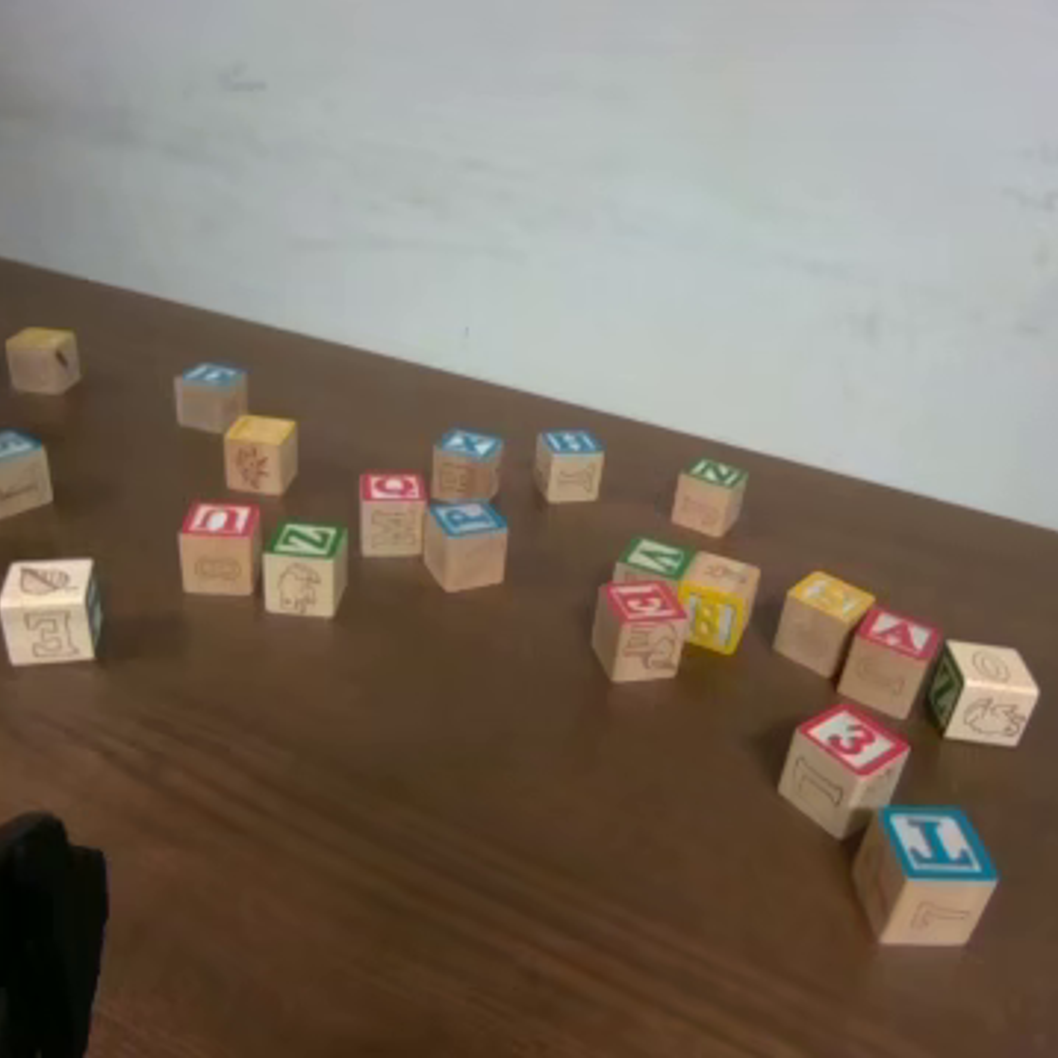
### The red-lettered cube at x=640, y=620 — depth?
39.2 centimetres from the camera.

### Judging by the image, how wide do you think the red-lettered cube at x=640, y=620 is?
4.0 centimetres, roughly.

